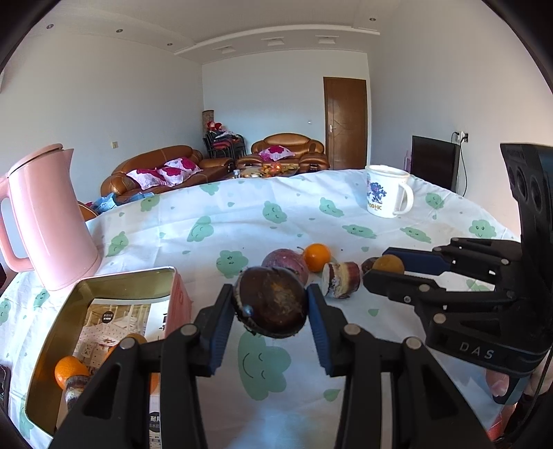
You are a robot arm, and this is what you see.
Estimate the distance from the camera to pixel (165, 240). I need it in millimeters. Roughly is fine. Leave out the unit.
348

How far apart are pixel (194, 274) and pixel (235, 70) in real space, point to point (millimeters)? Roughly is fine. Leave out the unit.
4812

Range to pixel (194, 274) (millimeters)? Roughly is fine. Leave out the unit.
263

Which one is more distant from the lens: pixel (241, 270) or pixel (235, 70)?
pixel (235, 70)

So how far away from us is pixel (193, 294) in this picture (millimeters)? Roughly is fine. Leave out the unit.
231

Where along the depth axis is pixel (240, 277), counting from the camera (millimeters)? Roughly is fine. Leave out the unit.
109

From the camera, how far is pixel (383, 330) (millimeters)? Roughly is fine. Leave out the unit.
169

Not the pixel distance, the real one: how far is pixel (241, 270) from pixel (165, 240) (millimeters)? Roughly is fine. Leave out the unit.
176

